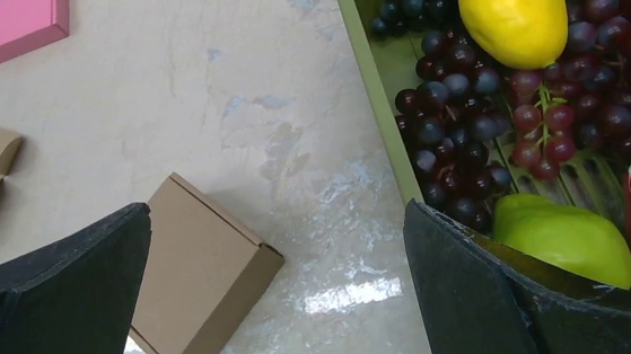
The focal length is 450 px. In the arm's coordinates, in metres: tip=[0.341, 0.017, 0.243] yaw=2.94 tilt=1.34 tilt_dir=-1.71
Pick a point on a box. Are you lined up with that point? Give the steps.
Box: at (208, 270)
Where the gripper would land if lowered vertically: (354, 304)
Error right in the image ~ -0.097 m
Error up in the image ~ 0.019 m
Image right, in the arm's axes = (cos(yaw), sin(yaw)) = (cos(2.94), sin(2.94)) = (-0.980, 0.200)
Image up, in the arm's axes = (-sin(yaw), cos(yaw)) = (-0.200, -0.980)
Move = error right * image right + error up * image up = -0.097 * (-0.980, 0.200) + 0.019 * (-0.200, -0.980) = (0.091, -0.038) m
Goal = tip + move = (0.341, 0.017) + (0.091, -0.038) = (0.432, -0.021) m
Length of the move = sqrt(0.091**2 + (-0.038)**2) = 0.099 m
Lined up (within 0.02 m)? 0.099 >= 0.02, so no
